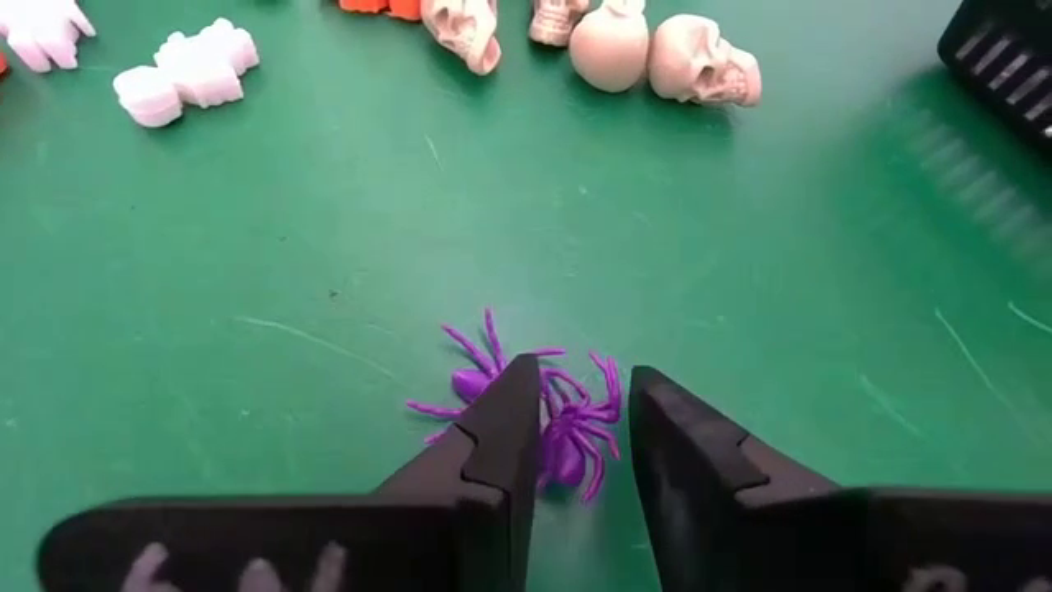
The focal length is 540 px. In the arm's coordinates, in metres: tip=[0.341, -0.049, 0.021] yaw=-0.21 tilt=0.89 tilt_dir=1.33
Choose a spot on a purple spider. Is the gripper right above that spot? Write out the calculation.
Purple spider: at (574, 431)
Where the gripper would land: (580, 396)
Offset right in the image ≈ -0.002 m
Offset up in the image ≈ -0.008 m
Image right, in the arm's axes = (cos(yaw), sin(yaw)) = (cos(-0.21), sin(-0.21)) = (0.978, -0.208)
Image up, in the arm's axes = (-sin(yaw), cos(yaw)) = (0.208, 0.978)
Move = offset right × image right + offset up × image up = -0.002 × (0.978, -0.208) + (-0.008) × (0.208, 0.978) = (-0.004, -0.007) m
Goal = tip + move = (0.341, -0.049) + (-0.004, -0.007) = (0.337, -0.056) m
Length of the move = √((-0.004)² + (-0.007)²) = 0.008 m
Lined up (within 0.02 m)? 0.008 < 0.02, so yes
